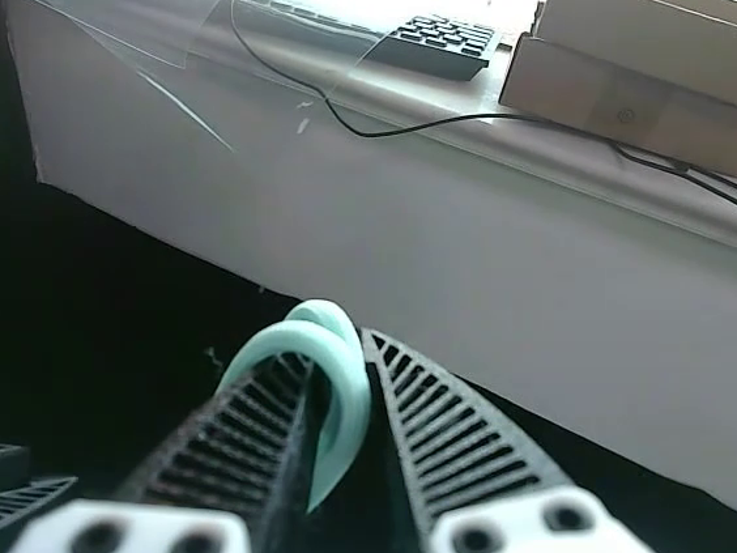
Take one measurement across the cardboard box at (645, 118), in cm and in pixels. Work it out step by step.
Physical span ~ 4.6 cm
Endpoints: (639, 146), (656, 79)
Apparent span = sqrt((656 - 639)**2 + (146 - 79)**2) = 69 px
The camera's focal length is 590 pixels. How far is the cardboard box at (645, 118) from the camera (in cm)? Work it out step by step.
Depth = focal length * physical span / apparent span = 590 * 4.6 / 69 = 39.3 cm
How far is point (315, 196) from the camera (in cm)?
54.1
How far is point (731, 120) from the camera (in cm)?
38.3
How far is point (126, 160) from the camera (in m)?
0.67
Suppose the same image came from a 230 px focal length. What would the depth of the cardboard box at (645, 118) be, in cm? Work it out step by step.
Depth = focal length * physical span / apparent span = 230 * 4.6 / 69 = 15.3 cm
